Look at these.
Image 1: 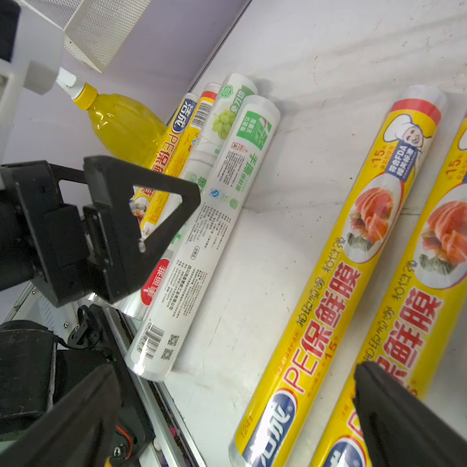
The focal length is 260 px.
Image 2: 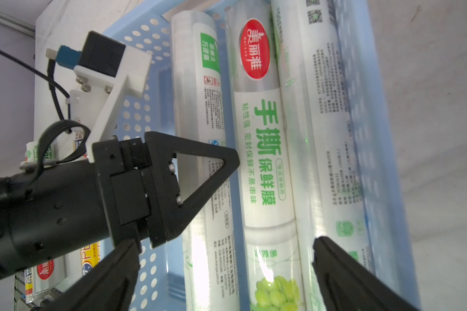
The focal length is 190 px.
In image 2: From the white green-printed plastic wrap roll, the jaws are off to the left as seen in the photo.
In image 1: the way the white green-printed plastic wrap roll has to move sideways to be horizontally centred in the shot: right.
